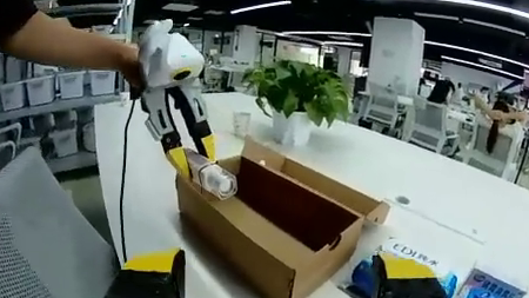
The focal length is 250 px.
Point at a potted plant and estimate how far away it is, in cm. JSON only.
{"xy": [305, 94], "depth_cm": 79.5}
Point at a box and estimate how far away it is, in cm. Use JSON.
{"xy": [288, 230], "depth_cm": 43.3}
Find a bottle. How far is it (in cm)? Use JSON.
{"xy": [208, 174], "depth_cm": 28.4}
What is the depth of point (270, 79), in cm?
81.8
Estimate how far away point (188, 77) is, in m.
0.289
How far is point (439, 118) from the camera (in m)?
2.327
